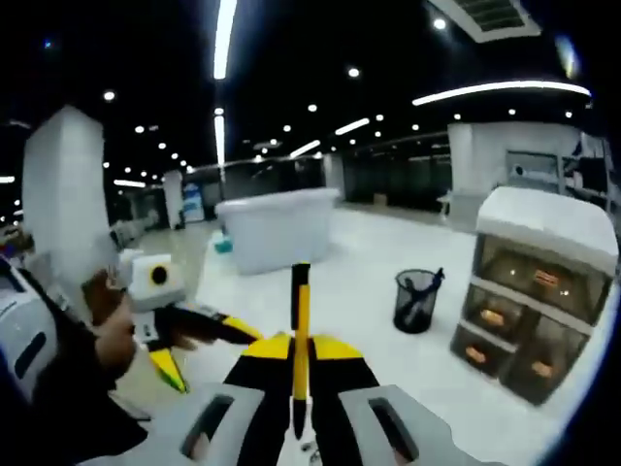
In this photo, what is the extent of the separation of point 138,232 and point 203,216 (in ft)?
7.454

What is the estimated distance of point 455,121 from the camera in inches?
131.98

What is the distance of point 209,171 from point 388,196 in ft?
17.619

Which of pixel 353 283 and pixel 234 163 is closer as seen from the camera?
pixel 353 283

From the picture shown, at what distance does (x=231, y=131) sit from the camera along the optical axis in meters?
4.294

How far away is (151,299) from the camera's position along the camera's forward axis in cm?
18.3

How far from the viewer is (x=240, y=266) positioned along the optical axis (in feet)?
2.098

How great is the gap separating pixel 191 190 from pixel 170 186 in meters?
0.767

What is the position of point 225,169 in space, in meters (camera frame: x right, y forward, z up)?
(-2.417, 5.723, 2.160)

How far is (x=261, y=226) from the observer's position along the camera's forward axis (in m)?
0.619

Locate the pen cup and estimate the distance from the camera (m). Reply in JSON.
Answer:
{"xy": [415, 300], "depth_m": 0.302}

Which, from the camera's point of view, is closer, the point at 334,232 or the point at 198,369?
the point at 198,369

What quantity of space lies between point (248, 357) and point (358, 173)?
20.192ft

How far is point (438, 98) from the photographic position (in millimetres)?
2341

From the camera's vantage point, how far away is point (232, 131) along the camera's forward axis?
429.9 centimetres

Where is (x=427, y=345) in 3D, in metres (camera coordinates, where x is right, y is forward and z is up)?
(0.212, 0.274, -0.182)

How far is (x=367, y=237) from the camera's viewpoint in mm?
951

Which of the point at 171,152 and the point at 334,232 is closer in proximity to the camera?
the point at 334,232
